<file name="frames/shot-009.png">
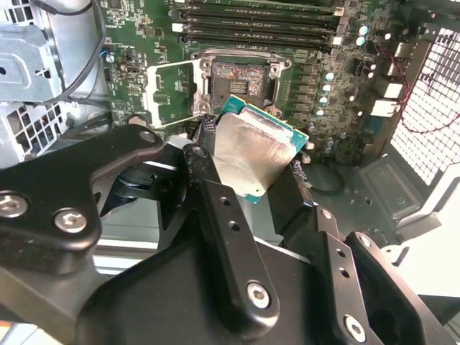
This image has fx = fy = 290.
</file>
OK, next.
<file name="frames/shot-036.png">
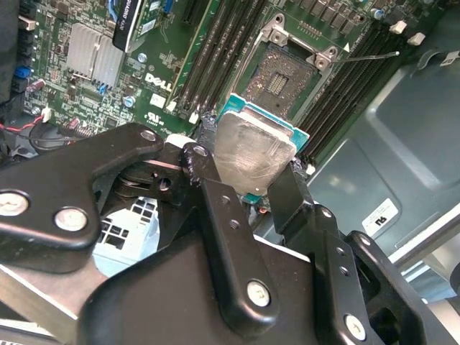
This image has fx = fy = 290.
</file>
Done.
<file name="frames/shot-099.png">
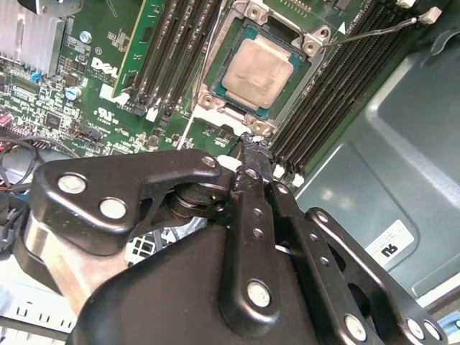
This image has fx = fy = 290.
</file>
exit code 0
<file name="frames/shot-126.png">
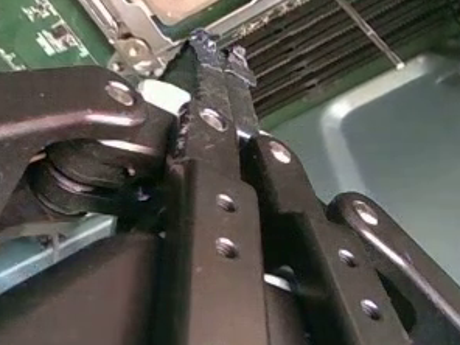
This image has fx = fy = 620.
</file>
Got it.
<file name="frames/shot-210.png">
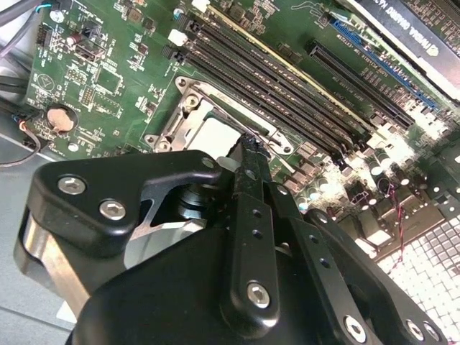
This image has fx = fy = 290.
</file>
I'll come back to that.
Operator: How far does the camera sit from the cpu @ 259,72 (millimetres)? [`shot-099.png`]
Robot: 207 mm from the camera.
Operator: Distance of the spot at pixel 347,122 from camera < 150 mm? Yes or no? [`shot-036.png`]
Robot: no
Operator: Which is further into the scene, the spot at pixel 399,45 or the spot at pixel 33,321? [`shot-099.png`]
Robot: Farther: the spot at pixel 33,321
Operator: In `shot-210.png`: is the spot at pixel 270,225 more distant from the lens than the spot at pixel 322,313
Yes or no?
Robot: yes
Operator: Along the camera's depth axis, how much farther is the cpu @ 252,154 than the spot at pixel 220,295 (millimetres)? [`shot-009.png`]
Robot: 81 mm.
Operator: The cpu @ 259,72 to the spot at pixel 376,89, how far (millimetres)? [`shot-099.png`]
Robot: My estimate is 95 mm.
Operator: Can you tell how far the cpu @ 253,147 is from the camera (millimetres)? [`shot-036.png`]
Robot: Depth: 143 mm.
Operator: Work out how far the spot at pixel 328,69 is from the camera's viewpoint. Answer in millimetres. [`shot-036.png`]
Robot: The camera is 258 mm from the spot at pixel 328,69.
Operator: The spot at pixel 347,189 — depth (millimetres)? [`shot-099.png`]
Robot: Depth: 213 mm.
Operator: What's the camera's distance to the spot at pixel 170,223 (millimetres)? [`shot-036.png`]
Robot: That's 103 mm.
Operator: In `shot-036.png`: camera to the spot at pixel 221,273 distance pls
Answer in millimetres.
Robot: The spot at pixel 221,273 sits about 65 mm away.
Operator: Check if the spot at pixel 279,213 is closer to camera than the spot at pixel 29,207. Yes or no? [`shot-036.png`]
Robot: no
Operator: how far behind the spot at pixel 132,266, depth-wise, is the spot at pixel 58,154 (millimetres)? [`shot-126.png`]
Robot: Something like 22 mm.
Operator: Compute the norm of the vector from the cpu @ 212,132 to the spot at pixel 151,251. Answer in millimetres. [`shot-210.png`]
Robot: Straight line: 109 mm.
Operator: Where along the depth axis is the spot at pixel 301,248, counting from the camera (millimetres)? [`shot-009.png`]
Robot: About 108 mm from the camera.
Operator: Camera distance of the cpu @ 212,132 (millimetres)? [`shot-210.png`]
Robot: It's roughly 211 mm from the lens.
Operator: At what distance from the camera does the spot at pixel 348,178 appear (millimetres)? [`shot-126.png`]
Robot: Close to 241 mm.
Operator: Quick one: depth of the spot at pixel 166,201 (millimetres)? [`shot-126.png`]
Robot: It's 96 mm away.
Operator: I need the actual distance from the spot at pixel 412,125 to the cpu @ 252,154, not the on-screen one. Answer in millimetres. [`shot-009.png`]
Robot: About 204 mm, straight-line.
